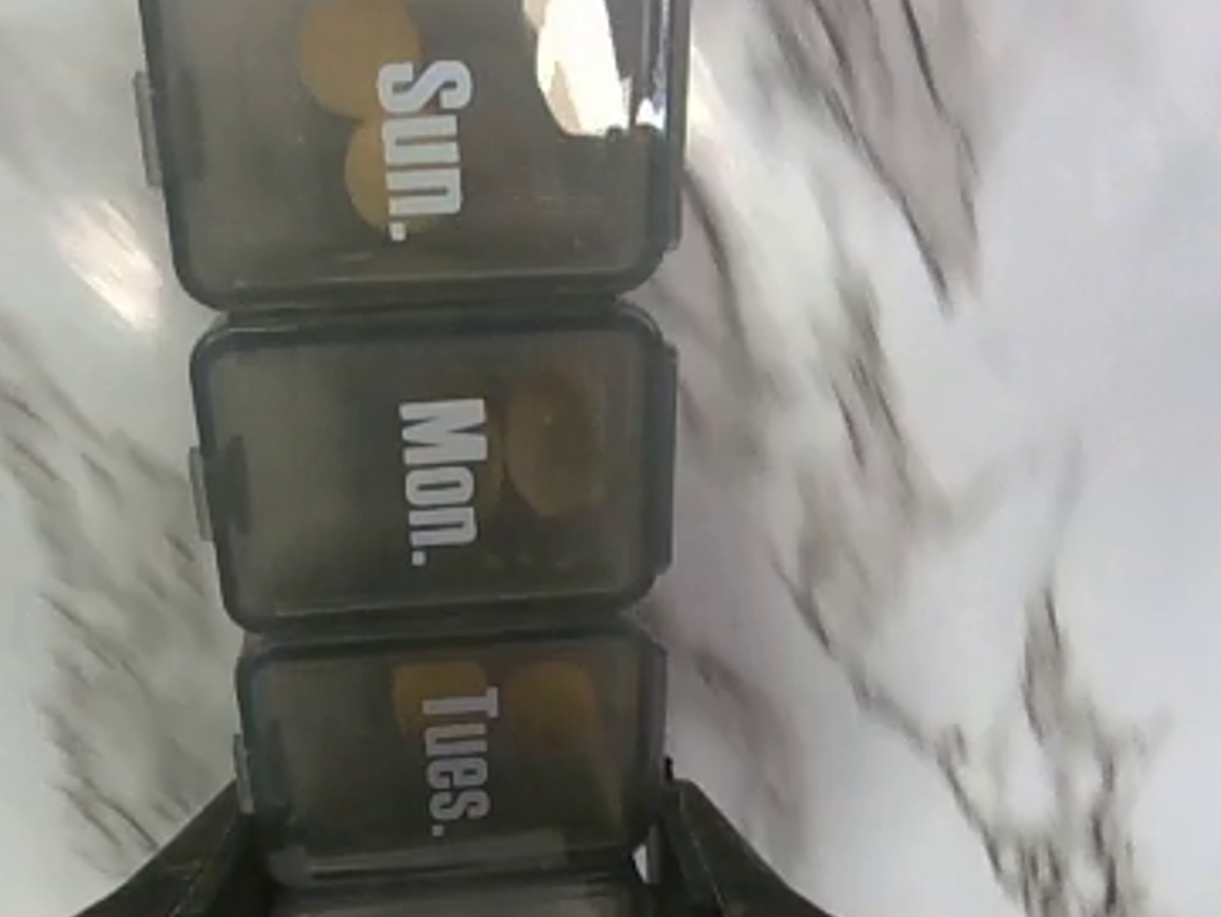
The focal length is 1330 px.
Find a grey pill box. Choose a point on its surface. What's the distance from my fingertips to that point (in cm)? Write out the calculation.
Where the fingertips would meet: at (468, 812), depth ≈ 14.9 cm
Grey pill box: at (404, 106), depth ≈ 10.2 cm
Ahead = object depth - fingertip depth = 10.2 - 14.9 = -4.7 cm
Right of the fingertips ≈ -0.3 cm
Down from the fingertips ≈ -6.0 cm
Total distance = √(ahead² + right² + down²) = √((-4.7)² + (-0.3)² + (-6.0)²) = 7.6 cm
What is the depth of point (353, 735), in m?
0.126
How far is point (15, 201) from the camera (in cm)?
12.8
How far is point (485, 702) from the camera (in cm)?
12.6
